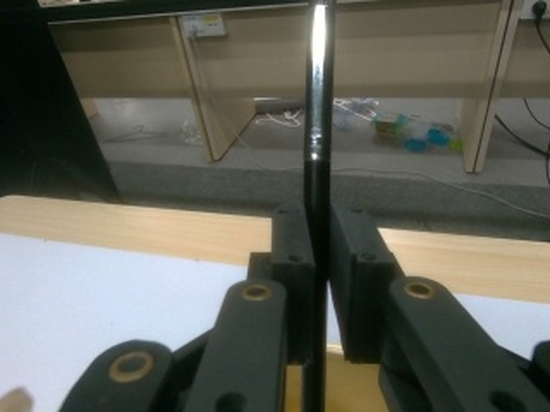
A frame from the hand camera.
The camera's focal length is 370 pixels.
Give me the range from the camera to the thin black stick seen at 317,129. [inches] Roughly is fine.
4 in
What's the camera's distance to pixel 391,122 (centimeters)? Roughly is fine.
184 cm
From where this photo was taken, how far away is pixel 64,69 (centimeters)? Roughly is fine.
114 cm
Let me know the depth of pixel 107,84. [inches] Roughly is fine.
65 in
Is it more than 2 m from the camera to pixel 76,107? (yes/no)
no
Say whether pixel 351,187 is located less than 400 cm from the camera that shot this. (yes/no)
yes
